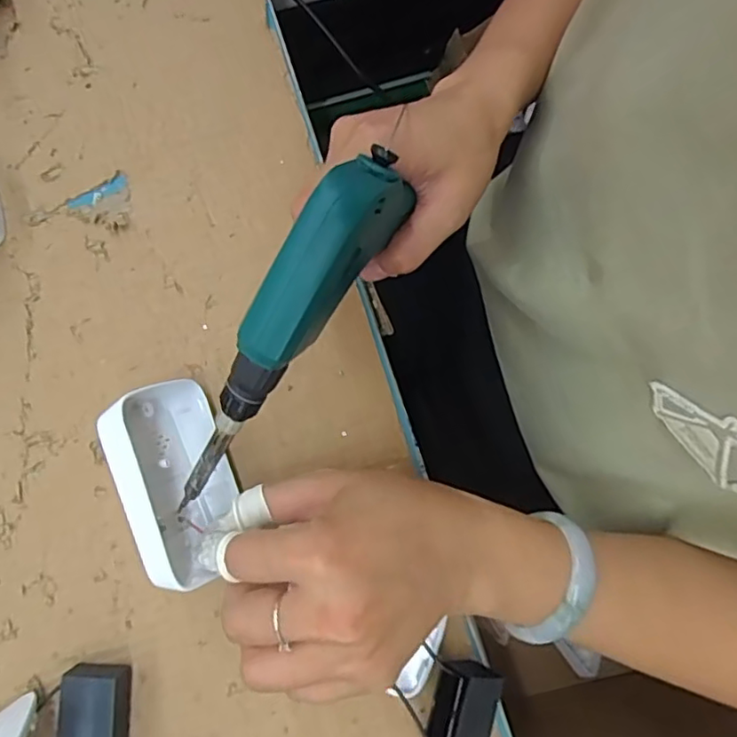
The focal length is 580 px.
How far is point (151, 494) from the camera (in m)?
0.275
